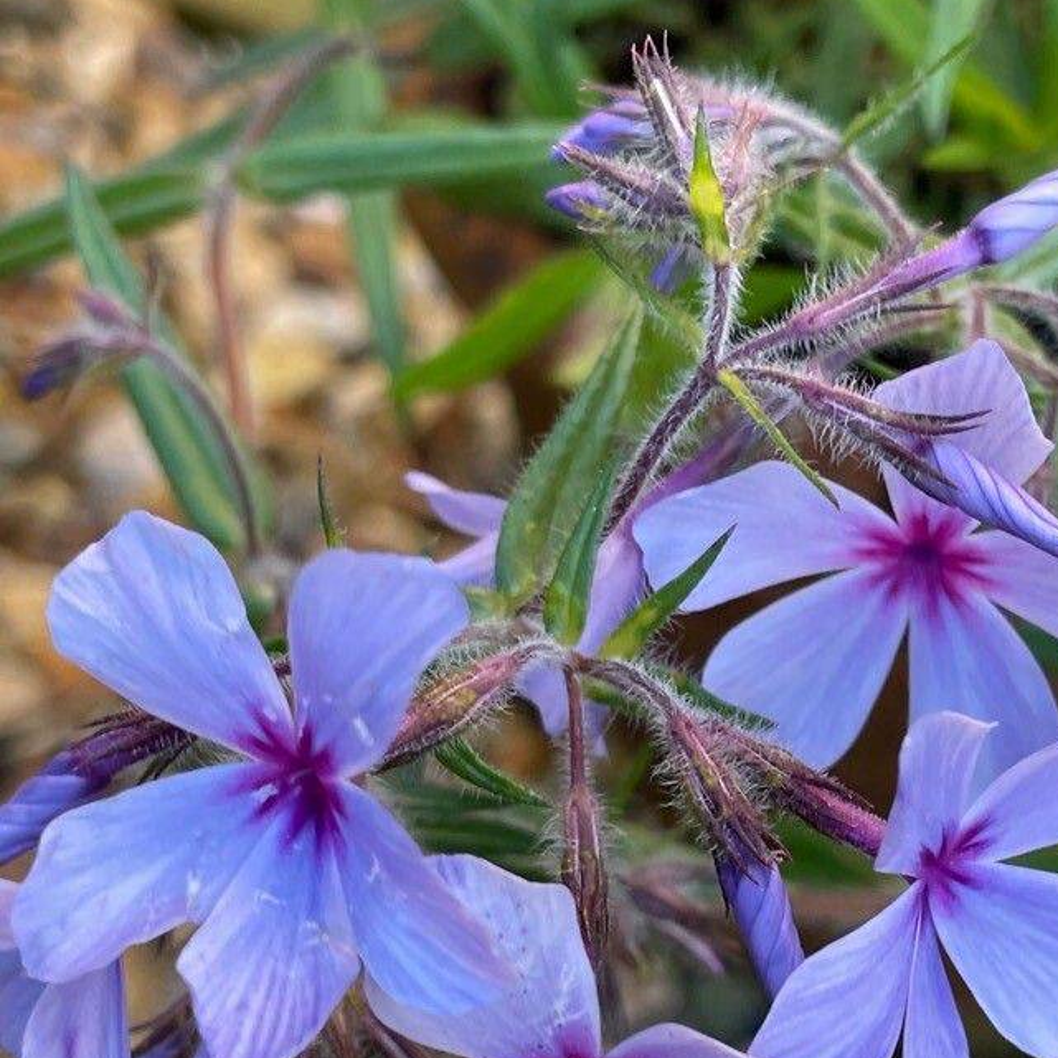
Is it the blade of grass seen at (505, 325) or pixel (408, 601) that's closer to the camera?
Pixel (408, 601).
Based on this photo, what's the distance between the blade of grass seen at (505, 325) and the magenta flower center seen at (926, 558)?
7.0 centimeters.
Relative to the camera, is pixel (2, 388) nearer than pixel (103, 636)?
No.
